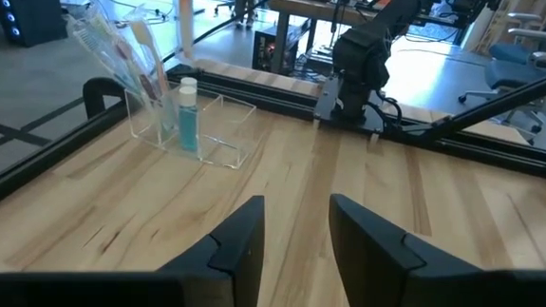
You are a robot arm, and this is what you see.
Q: For the log: distance between pixel (x=16, y=54) and pixel (x=461, y=82)? Measure in cm. Round it.
A: Approximately 436 centimetres
Q: what is distance of pixel (x=459, y=41) to the camera
Measure in cm. Round it.
A: Approximately 410 centimetres
Q: Nearer to camera: pixel (x=461, y=82), or pixel (x=55, y=58)?
A: Pixel (x=55, y=58)
Q: How far from the camera would you say pixel (x=16, y=54) is? Measure in cm. Round it.
A: Approximately 262 centimetres
Q: Need the farther of pixel (x=47, y=236) and pixel (x=448, y=182) from the camera.
A: Pixel (x=448, y=182)
